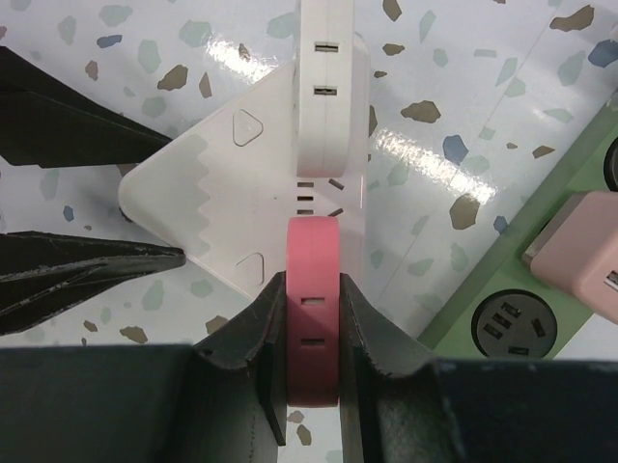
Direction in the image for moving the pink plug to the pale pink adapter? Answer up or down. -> up
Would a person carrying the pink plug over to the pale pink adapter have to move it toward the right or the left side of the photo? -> right
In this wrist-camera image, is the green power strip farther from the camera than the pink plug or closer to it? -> farther
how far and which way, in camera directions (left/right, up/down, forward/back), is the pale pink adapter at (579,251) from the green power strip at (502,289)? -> right: 0.2 inches / up: 0.8 inches / back: 1.7 inches
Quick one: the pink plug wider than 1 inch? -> no
